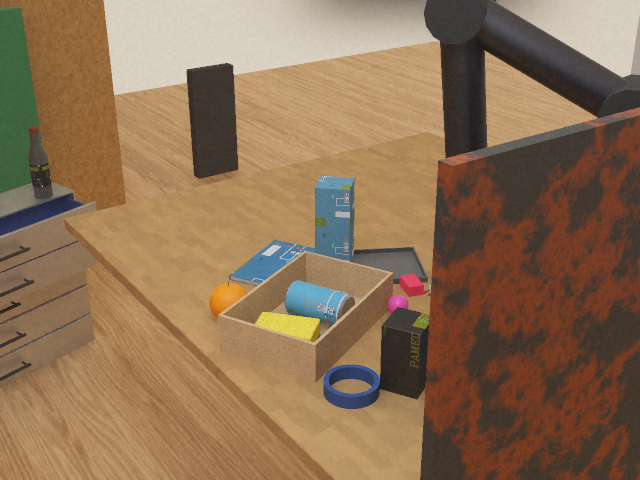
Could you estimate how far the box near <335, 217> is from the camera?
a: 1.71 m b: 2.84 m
a
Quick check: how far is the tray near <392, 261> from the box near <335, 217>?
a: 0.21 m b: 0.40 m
a
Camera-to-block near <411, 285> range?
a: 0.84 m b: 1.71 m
b
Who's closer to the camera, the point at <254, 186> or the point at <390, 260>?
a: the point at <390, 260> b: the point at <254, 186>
a
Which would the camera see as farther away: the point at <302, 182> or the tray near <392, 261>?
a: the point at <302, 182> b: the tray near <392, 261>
a
